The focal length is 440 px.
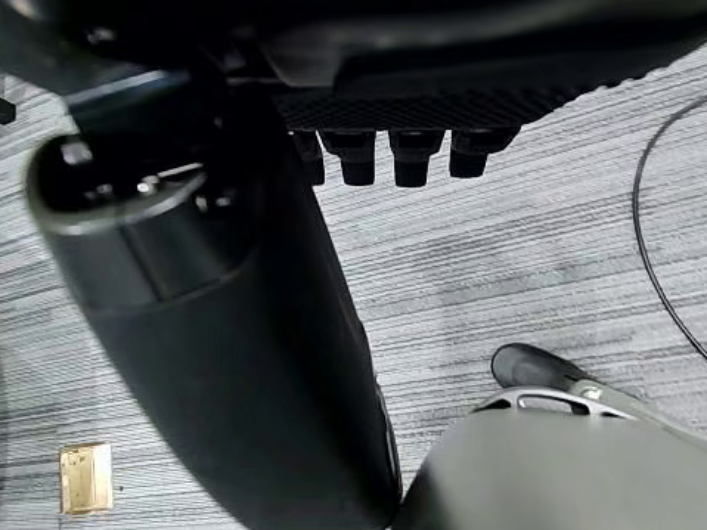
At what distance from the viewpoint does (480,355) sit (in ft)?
1.991

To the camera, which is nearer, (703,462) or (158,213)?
(158,213)

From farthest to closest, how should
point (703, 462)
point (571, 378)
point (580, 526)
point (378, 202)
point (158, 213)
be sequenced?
point (378, 202) > point (571, 378) > point (703, 462) > point (580, 526) > point (158, 213)

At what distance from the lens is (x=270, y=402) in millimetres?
66

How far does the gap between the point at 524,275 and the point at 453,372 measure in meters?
0.168

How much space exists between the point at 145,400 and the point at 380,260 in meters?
0.626

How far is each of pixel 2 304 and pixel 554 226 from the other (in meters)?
1.103

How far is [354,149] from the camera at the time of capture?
0.127 meters

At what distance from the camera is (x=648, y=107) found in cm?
57.2

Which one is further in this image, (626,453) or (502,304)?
(502,304)

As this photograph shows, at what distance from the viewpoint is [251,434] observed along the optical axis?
6.7cm

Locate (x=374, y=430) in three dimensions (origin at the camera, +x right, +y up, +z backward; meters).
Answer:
(0.004, -0.031, -0.083)

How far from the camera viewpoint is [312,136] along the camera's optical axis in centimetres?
10.7

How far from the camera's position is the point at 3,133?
111.1 centimetres

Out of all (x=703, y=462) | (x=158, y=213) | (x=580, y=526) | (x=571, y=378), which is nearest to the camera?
(x=158, y=213)

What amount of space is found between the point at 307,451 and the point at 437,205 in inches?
24.39

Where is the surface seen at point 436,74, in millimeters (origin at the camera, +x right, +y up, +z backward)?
(12, 27, -63)

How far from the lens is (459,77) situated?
6.4 cm

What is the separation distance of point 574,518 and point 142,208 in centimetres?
9.4

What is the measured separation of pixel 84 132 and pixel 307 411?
0.048 metres

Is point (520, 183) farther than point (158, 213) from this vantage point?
Yes

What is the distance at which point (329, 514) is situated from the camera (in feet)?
0.261

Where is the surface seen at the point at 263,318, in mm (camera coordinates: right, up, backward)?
(-12, -7, -61)
